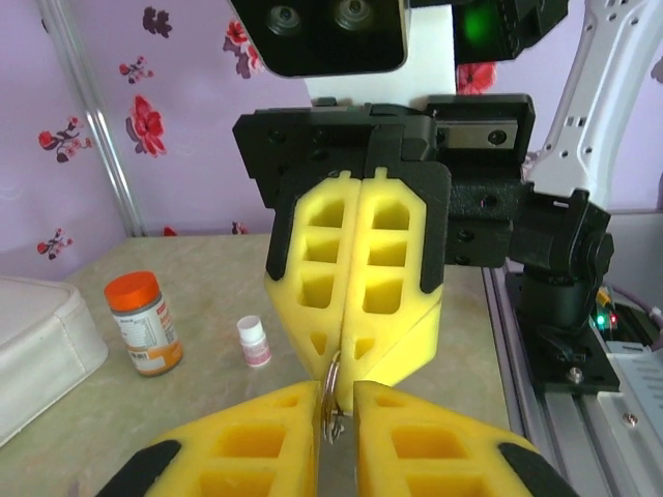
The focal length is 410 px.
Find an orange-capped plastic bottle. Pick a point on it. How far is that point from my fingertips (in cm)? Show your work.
Where the fingertips would meet: at (336, 375), depth ~ 9.5 cm
Orange-capped plastic bottle: at (139, 308), depth ~ 41.6 cm
Forward = object depth - fingertip depth = 41.6 - 9.5 = 32.1 cm
Right of the fingertips ~ -19.9 cm
Down from the fingertips ~ 3.2 cm
Distance = sqrt(forward**2 + right**2 + down**2) = sqrt(32.1**2 + (-19.9)**2 + 3.2**2) = 37.9 cm
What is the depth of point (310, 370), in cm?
10.9
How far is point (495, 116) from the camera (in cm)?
13.7
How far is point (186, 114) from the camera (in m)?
0.777
